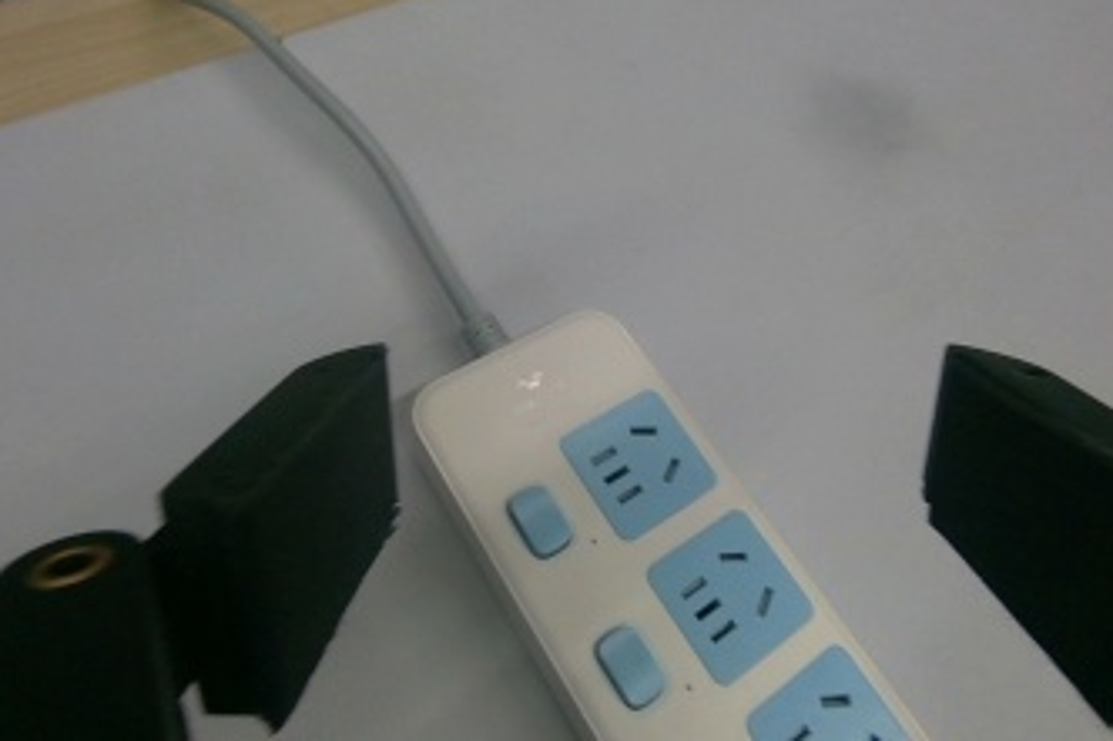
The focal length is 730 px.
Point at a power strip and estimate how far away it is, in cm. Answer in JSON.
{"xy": [692, 645], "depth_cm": 18.2}
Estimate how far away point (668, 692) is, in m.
0.18
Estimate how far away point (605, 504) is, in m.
0.20
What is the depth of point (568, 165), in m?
0.29
